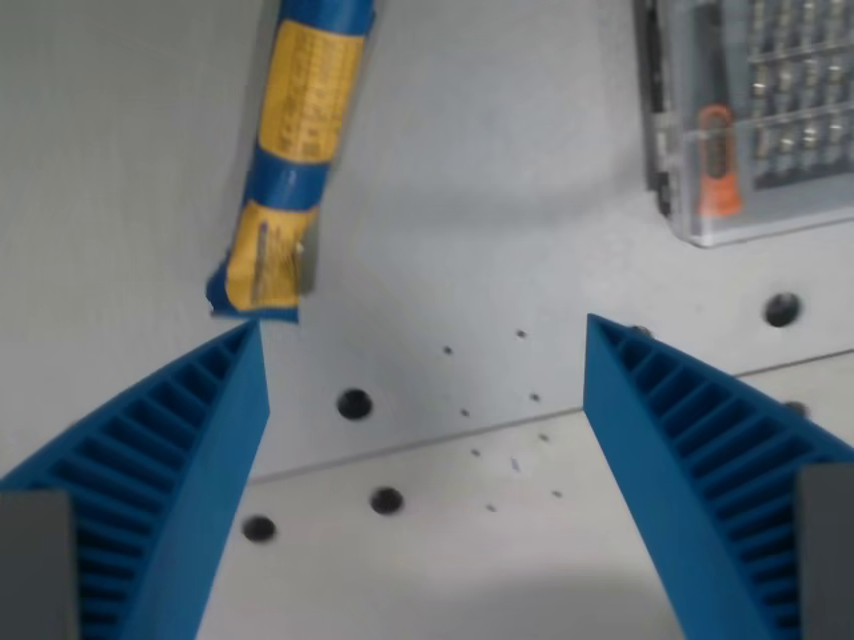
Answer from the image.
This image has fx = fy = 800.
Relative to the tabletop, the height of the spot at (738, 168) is 0.02 m.
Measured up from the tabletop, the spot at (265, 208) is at 0.03 m.
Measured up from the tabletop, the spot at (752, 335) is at 0.00 m.
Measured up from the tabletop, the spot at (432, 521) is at 0.00 m.
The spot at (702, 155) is 0.02 m above the tabletop.
